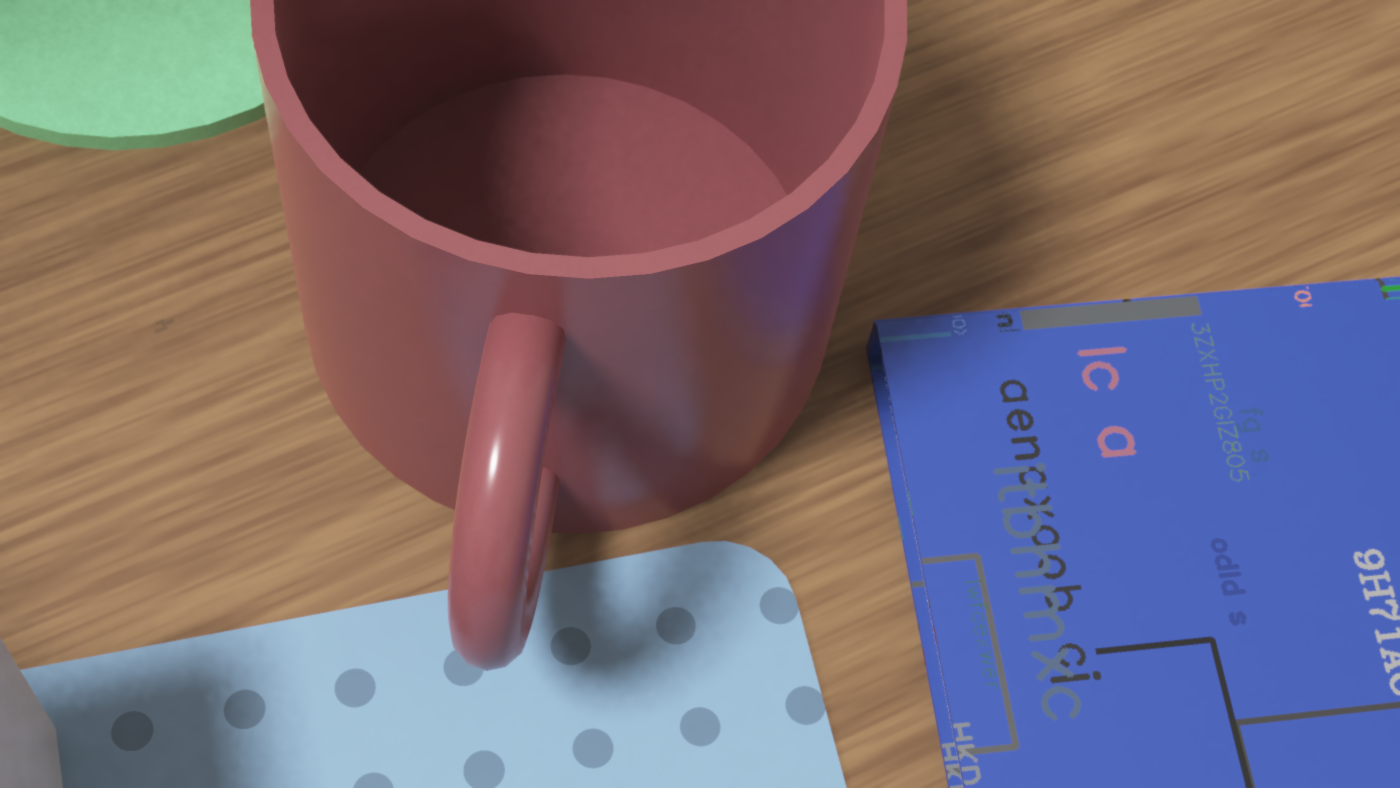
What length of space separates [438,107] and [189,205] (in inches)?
1.74

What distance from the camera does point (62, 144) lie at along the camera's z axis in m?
0.364

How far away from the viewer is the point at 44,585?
330 millimetres

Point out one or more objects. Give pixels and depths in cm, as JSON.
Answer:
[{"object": "mug", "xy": [580, 179], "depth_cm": 36.3}]

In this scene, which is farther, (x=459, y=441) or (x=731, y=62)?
(x=731, y=62)

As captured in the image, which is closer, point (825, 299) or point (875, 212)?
point (825, 299)

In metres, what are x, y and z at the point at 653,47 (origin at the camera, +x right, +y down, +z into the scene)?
(-0.008, -0.057, 0.362)

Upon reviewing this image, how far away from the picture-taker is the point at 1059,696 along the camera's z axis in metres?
0.323

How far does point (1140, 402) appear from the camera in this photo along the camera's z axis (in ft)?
1.134

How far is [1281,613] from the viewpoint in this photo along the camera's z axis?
331mm

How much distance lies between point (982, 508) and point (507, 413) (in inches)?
3.76

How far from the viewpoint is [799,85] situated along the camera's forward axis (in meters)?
0.341

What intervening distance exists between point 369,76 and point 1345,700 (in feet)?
0.580

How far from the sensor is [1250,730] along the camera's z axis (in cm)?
32.3

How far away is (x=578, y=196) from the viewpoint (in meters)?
0.362

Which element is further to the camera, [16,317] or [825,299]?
[16,317]

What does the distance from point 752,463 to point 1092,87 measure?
9.8 centimetres

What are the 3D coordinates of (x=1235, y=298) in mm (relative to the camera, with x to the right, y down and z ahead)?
(87, -15, 356)
